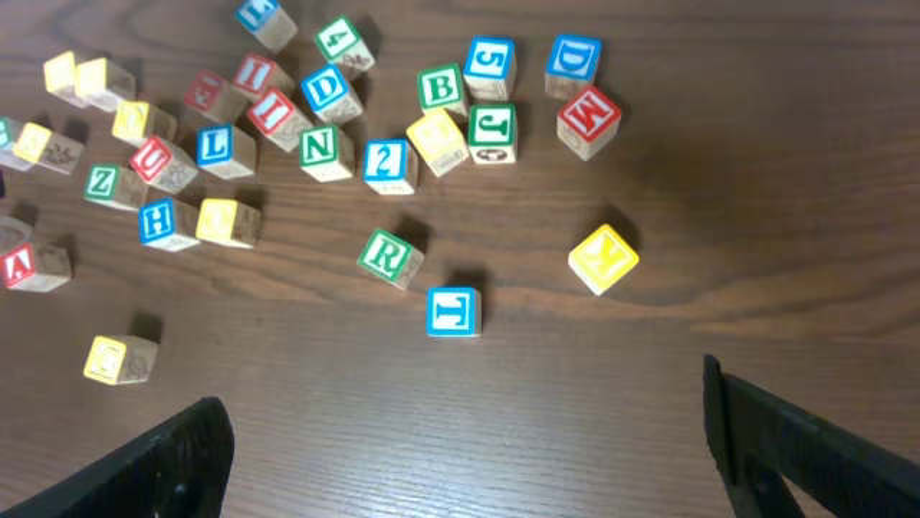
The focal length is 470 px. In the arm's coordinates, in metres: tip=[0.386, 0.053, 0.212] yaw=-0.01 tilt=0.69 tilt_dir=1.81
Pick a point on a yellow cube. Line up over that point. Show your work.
Yellow cube: at (436, 135)
Where the gripper would land: (524, 388)
Offset right in the picture ≈ -0.052 m
Offset up in the picture ≈ 0.165 m
Picture right, in the arm's axes = (cos(yaw), sin(yaw)) = (cos(-0.01), sin(-0.01)) = (1.000, -0.010)
Picture up, in the arm's axes = (-sin(yaw), cos(yaw)) = (0.010, 1.000)
Move = offset right × picture right + offset up × picture up = -0.052 × (1.000, -0.010) + 0.165 × (0.010, 1.000) = (-0.050, 0.166) m
Goal = tip + move = (0.386, 0.053) + (-0.050, 0.166) = (0.336, 0.219) m
Length of the move = √((-0.050)² + 0.166²) = 0.173 m
Lined up already (within 0.02 m)? 0.173 ≥ 0.02, so no
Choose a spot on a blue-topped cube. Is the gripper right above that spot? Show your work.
Blue-topped cube: at (454, 307)
Where the gripper would land: (524, 388)
Offset right in the picture ≈ -0.039 m
Offset up in the picture ≈ 0.050 m
Picture right, in the arm's axes = (cos(yaw), sin(yaw)) = (cos(-0.01), sin(-0.01)) = (1.000, -0.010)
Picture up, in the arm's axes = (-sin(yaw), cos(yaw)) = (0.010, 1.000)
Move = offset right × picture right + offset up × picture up = -0.039 × (1.000, -0.010) + 0.050 × (0.010, 1.000) = (-0.038, 0.050) m
Goal = tip + move = (0.386, 0.053) + (-0.038, 0.050) = (0.348, 0.103) m
Length of the move = √((-0.038)² + 0.050²) = 0.063 m
Lined up (within 0.02 m)? 0.063 ≥ 0.02, so no
